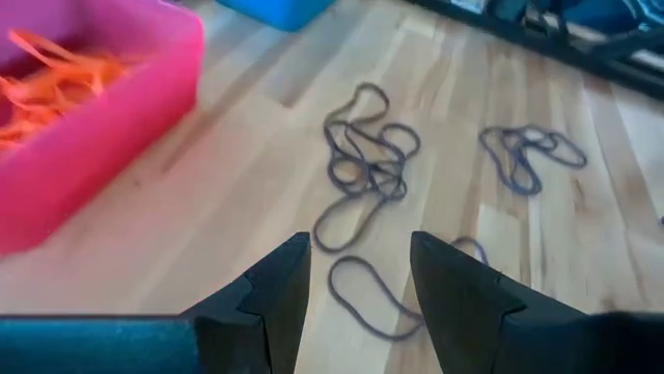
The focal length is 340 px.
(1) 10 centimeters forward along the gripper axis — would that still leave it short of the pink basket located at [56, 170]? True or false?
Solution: False.
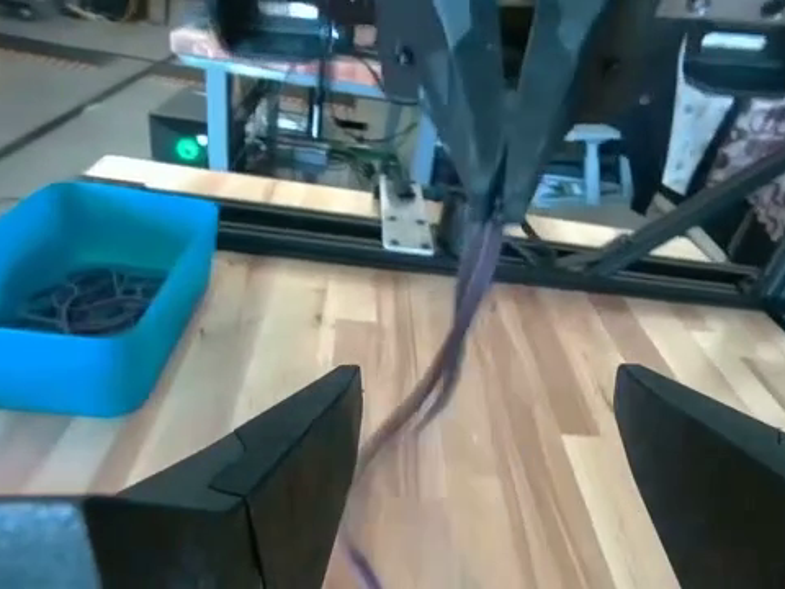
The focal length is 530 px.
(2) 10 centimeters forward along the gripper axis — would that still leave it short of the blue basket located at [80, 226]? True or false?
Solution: True.
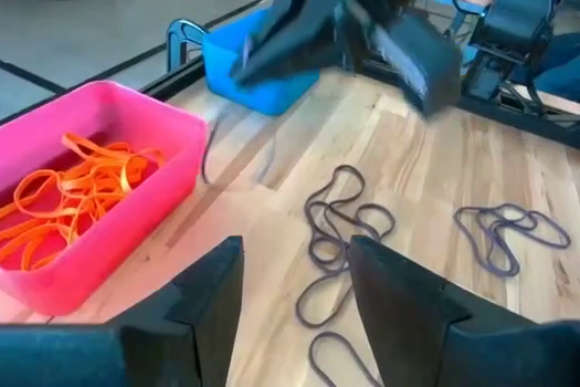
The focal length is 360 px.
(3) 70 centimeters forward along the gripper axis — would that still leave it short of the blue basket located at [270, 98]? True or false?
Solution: False.
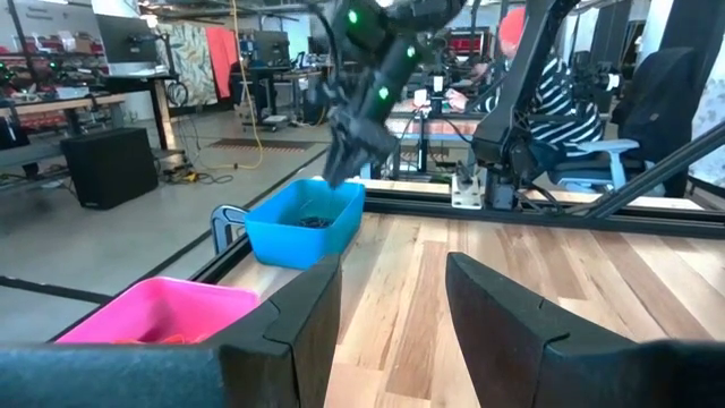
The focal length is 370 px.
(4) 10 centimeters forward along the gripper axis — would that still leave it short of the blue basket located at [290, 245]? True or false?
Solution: True.
